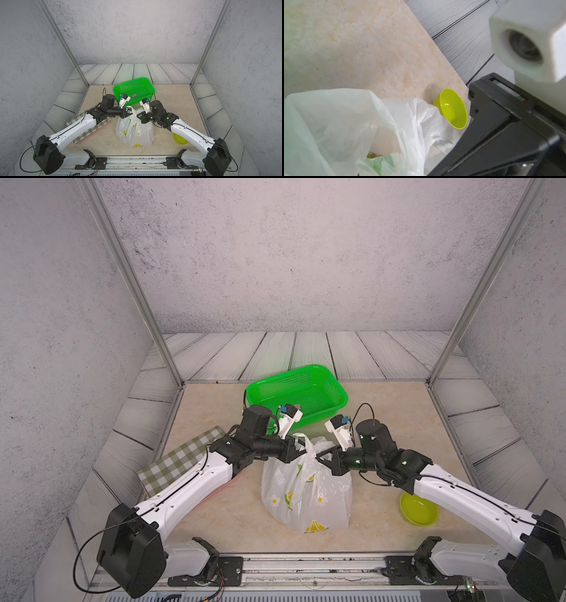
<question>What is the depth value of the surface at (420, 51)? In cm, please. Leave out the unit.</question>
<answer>54.5</answer>
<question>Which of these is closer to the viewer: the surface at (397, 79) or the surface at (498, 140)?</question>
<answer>surface at (498, 140)</answer>
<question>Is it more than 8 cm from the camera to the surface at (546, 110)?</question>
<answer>yes</answer>
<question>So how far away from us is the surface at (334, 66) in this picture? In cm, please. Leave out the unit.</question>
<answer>31.6</answer>
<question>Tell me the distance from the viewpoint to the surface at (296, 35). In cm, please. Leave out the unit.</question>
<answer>28.6</answer>
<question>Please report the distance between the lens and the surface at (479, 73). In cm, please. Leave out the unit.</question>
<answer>70.9</answer>
